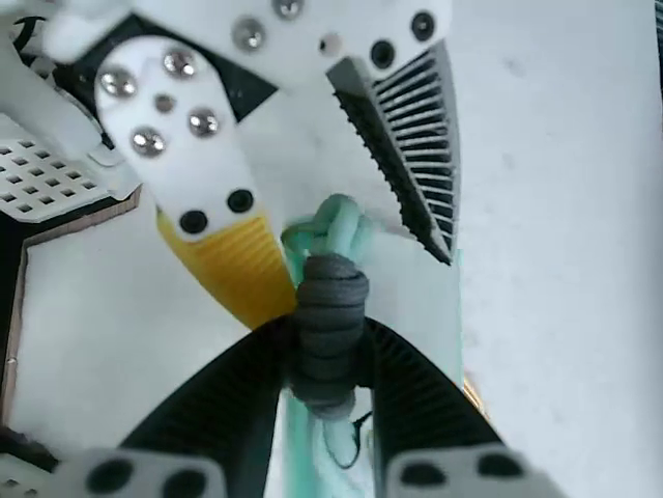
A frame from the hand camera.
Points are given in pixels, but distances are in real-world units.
- Length of the straight line joining the point at (51, 433) and the point at (482, 466)?
- 24.6 cm.
- Tell me if the point at (487, 53) is nearer to the camera than 60 cm. Reply YES or NO.
- YES.
- How far from the point at (266, 414) is the point at (477, 148)?
- 36.3 cm.
- Camera distance of the point at (256, 293)?
- 12.5 cm.
- Estimate how far from the lens the point at (477, 148) is.
- 41.4 cm.
- How far into the scene is the point at (587, 25), counting from the camera?
- 49.6 cm.
